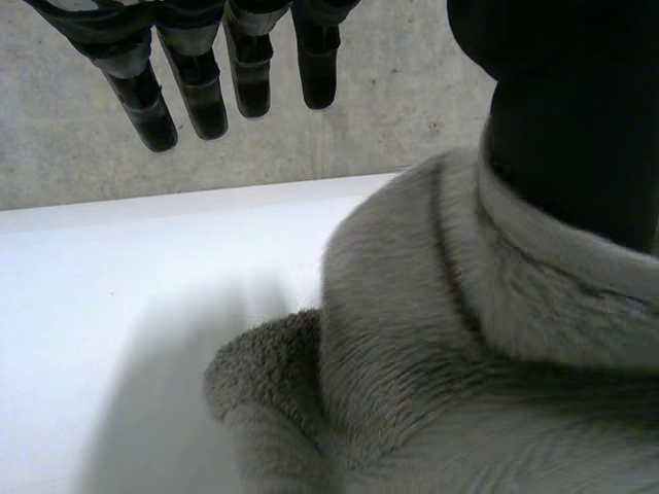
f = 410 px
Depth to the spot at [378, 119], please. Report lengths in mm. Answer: It's 680 millimetres away.
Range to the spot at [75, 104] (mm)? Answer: The spot at [75, 104] sits about 564 millimetres away.
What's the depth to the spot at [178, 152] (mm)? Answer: It's about 617 millimetres away.
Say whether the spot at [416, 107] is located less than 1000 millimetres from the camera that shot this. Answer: yes
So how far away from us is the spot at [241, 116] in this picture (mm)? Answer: That's 620 millimetres.
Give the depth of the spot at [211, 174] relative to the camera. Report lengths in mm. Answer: Approximately 639 millimetres.
